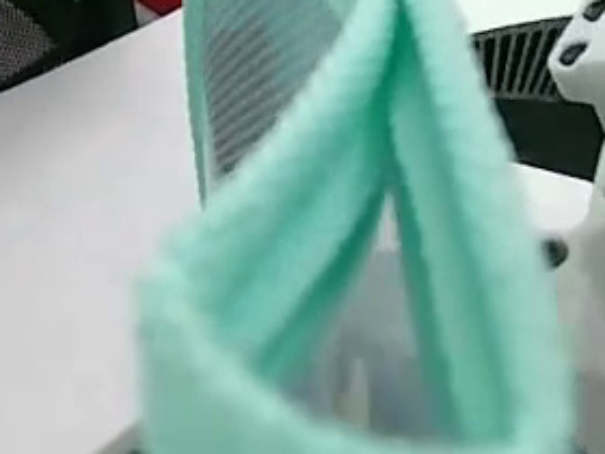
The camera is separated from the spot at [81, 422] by 32.7 centimeters.
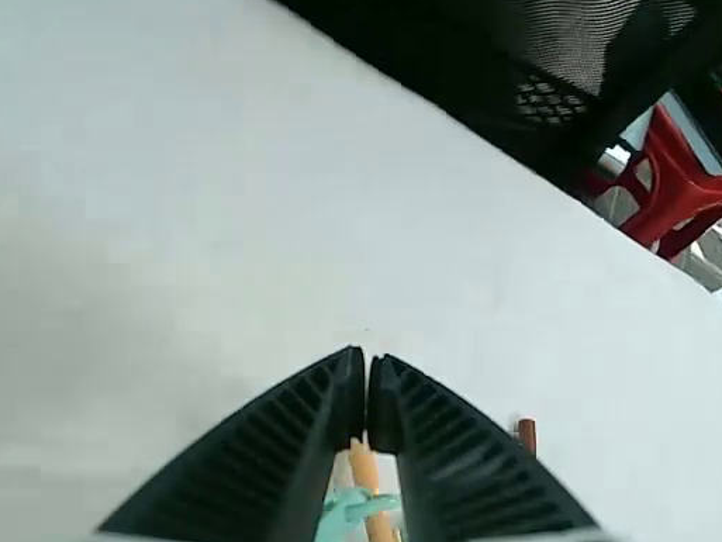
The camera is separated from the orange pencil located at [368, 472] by 29.7 centimeters.
